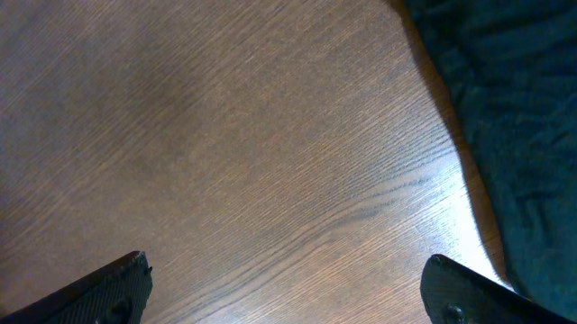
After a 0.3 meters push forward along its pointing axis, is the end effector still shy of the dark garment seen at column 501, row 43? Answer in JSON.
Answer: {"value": false}
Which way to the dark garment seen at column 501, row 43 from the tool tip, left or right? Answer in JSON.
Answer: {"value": "right"}
